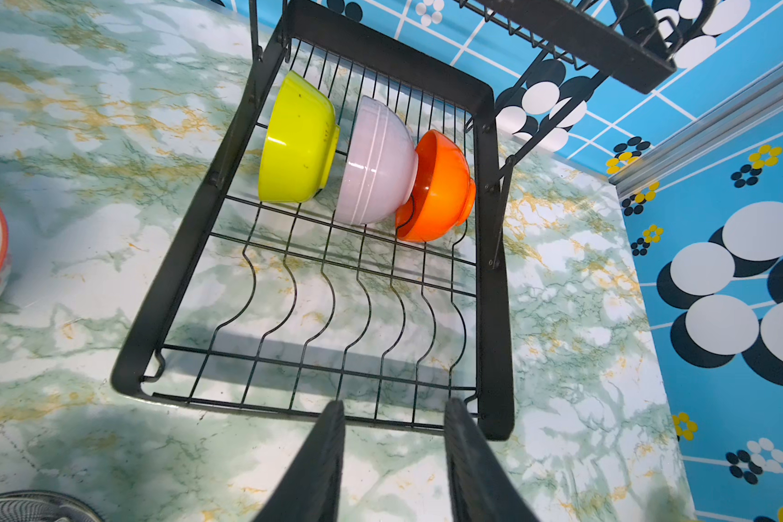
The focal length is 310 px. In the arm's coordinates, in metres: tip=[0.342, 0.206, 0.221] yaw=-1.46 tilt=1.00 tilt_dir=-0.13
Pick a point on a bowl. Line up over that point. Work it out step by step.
Bowl: at (303, 130)
Where the gripper would land: (302, 417)
Error right in the image ~ -0.040 m
Error up in the image ~ 0.192 m
Image right, in the arm's axes = (cos(yaw), sin(yaw)) = (cos(-1.46), sin(-1.46)) = (0.111, -0.994)
Image up, in the arm's axes = (-sin(yaw), cos(yaw)) = (0.994, 0.111)
Move = error right * image right + error up * image up = -0.040 * (0.111, -0.994) + 0.192 * (0.994, 0.111) = (0.186, 0.061) m
Goal = tip + move = (0.342, 0.206) + (0.186, 0.061) = (0.528, 0.267) m
Distance to move = sqrt(0.186**2 + 0.061**2) = 0.196 m
Lined up before moving (within 0.02 m)? 0.196 >= 0.02, so no
